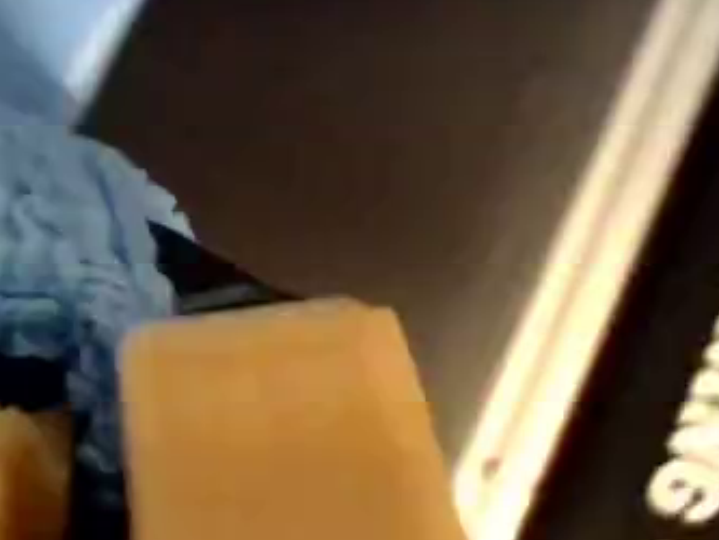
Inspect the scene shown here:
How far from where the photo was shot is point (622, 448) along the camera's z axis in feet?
1.63

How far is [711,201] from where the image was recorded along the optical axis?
1.729ft

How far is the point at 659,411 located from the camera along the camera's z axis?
0.50 meters

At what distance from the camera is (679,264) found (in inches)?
20.53

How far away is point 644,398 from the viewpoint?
501 millimetres
